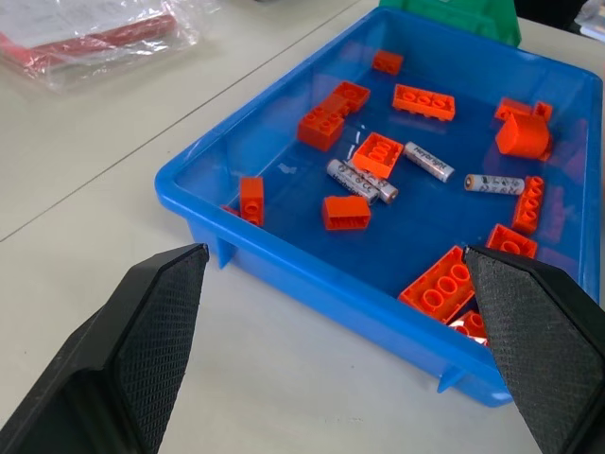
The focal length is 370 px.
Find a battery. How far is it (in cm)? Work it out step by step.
Position in the image: (414, 153)
Opposite edges: (405, 147), (449, 176)
Size in pixels = sqrt((449 - 405)^2 + (176 - 147)^2) = 53 px
True size: about 4.4 cm
Distance = focal length * true size / size in pixels = 370 * 4.4 / 53 = 30.7 cm
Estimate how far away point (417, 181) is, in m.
0.301
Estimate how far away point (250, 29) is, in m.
0.448
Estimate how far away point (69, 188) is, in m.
0.255
